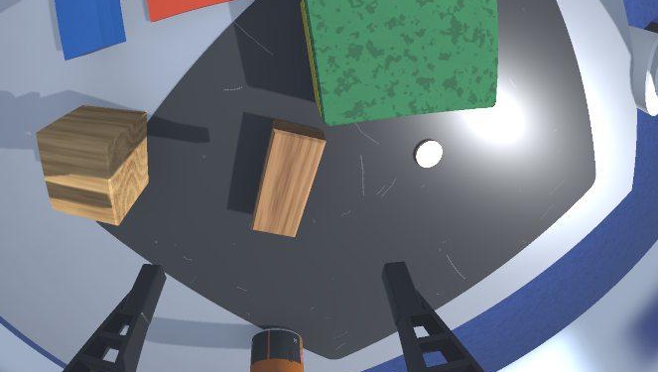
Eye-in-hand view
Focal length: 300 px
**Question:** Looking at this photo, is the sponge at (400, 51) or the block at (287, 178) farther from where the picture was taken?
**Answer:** The block

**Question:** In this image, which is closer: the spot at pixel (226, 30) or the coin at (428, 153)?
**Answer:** The spot at pixel (226, 30)

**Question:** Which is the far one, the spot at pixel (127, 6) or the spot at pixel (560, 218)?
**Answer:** The spot at pixel (560, 218)

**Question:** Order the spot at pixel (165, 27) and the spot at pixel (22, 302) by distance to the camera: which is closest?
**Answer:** The spot at pixel (165, 27)

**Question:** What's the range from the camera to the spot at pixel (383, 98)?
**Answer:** 12.6 cm

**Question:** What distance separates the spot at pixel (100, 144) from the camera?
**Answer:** 10.7 cm

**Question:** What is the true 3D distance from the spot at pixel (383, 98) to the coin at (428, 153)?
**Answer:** 7.5 cm

